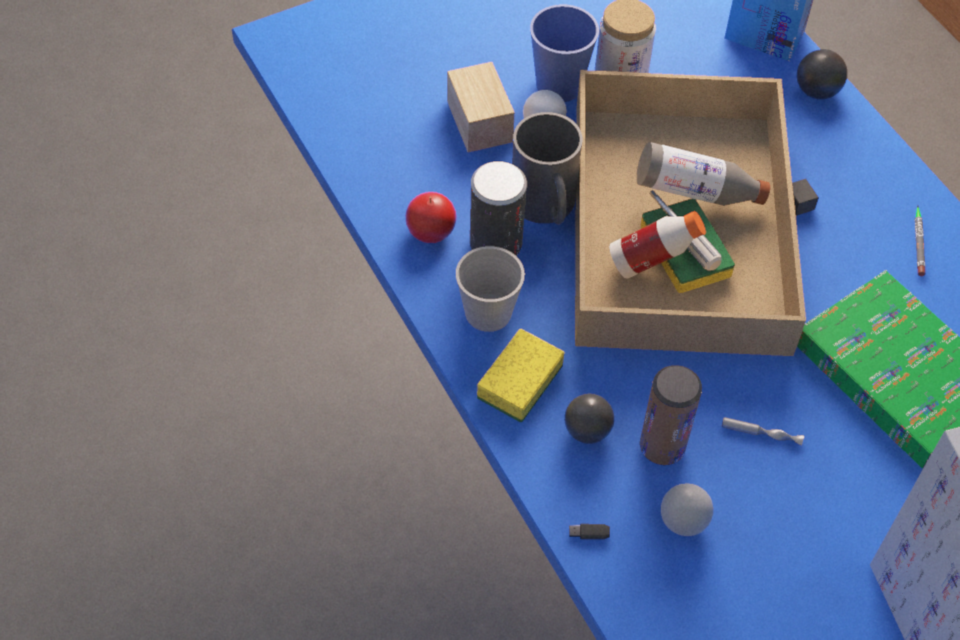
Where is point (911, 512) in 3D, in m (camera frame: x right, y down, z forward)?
(0.430, 0.192, 1.457)

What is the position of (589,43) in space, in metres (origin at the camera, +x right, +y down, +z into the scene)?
(0.145, -0.365, 1.930)

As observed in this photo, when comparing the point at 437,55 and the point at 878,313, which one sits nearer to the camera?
the point at 878,313

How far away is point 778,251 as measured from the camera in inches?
71.87

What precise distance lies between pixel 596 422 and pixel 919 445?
36.4cm

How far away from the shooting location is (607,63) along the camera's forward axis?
1.930 metres

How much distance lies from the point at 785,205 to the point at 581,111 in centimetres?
28.2

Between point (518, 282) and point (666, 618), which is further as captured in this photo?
point (518, 282)

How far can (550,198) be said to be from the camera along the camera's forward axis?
1806 millimetres

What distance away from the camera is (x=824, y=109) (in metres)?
1.967

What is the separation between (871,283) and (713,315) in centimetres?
22.2

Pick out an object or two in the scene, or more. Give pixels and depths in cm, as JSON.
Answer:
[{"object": "cup", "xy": [563, 37], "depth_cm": 195.6}, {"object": "book", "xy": [891, 362], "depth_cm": 169.6}]

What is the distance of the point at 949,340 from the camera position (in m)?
1.715

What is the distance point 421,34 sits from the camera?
2.032 meters

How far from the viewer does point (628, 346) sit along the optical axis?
1.738 meters

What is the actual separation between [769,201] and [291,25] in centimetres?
70.3

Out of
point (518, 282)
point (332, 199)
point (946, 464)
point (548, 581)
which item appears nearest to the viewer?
point (946, 464)

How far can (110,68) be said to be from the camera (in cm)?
313.7
